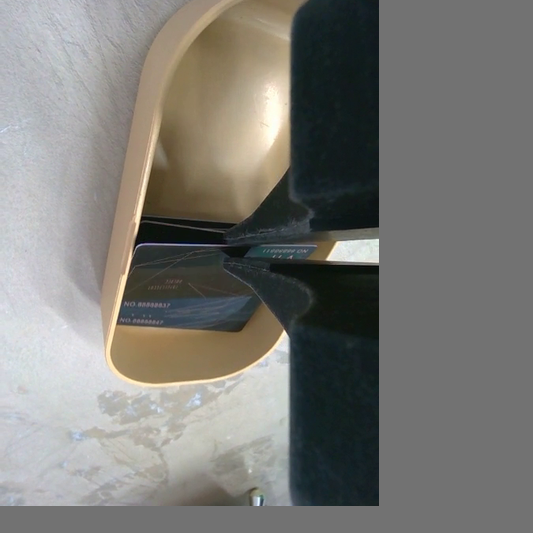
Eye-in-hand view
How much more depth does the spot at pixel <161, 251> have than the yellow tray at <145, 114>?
Roughly 0.032 metres
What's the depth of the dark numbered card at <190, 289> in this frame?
Roughly 0.177 metres
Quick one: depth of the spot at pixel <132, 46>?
Roughly 0.129 metres
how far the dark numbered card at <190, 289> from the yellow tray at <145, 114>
Roughly 0.091 metres
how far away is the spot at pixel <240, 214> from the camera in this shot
Roughly 0.187 metres
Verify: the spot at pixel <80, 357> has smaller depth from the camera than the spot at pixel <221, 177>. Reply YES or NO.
NO
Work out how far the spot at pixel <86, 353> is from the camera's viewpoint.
Roughly 0.228 metres
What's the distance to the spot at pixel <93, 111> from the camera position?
Roughly 0.140 metres
